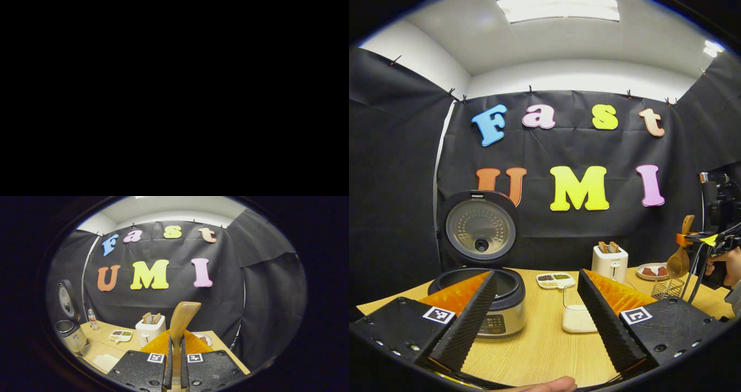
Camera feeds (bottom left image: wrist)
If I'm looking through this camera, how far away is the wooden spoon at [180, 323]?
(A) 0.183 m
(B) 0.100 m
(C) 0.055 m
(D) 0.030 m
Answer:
B
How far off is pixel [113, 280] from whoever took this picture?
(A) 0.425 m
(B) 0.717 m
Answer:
B
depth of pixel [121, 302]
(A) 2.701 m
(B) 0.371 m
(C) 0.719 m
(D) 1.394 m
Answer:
C
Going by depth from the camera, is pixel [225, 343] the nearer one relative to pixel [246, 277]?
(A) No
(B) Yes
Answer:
A
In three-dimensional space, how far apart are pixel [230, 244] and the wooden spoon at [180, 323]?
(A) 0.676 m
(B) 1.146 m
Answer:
B
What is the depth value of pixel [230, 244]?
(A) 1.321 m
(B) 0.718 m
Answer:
B
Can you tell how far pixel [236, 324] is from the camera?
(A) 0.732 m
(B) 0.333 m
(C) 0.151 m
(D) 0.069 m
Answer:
A
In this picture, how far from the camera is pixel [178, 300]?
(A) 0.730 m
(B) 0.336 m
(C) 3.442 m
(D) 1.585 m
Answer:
A
